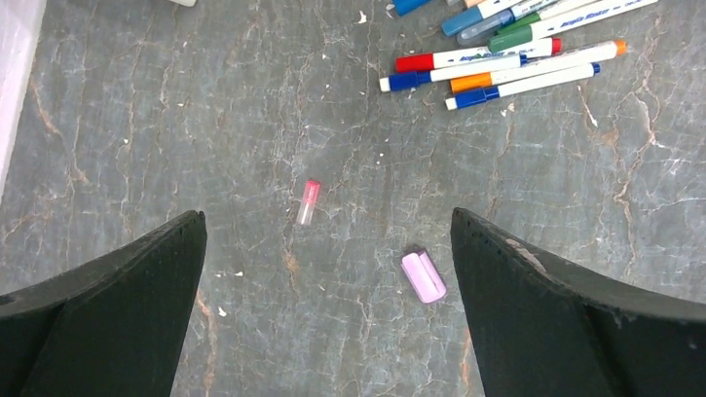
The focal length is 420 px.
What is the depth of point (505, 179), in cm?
33.6
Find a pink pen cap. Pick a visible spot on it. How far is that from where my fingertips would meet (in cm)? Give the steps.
Where the fingertips would meet: pixel (326, 217), depth ≈ 14.9 cm
Pink pen cap: pixel (418, 266), depth ≈ 34.6 cm
Forward = object depth − fingertip depth = 34.6 − 14.9 = 19.7 cm
Right of the fingertips ≈ 7.3 cm
Down from the fingertips ≈ 6.5 cm
Total distance = √(forward² + right² + down²) = √(19.7² + 7.3² + 6.5²) = 22.0 cm
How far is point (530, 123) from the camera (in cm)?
32.7
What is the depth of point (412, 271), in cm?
34.7
